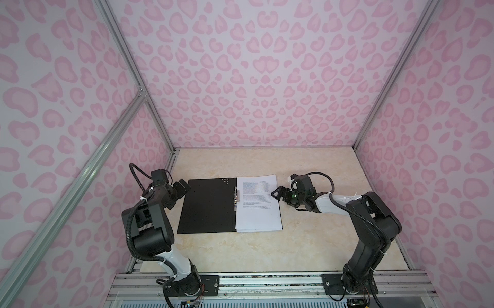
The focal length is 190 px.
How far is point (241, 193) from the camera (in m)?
1.01
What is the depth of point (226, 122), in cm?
112.7
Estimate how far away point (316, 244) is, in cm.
85.2
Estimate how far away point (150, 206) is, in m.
0.50
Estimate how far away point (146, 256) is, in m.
0.48
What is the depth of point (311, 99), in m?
1.02
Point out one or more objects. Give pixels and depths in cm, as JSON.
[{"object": "aluminium frame strut", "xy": [72, 194], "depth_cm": 56.3}]
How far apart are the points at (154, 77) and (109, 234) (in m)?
0.72
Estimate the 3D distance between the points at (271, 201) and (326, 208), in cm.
34.8
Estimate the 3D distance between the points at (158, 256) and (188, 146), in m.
0.85
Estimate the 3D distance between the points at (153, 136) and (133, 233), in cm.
74.3
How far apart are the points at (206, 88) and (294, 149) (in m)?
0.63
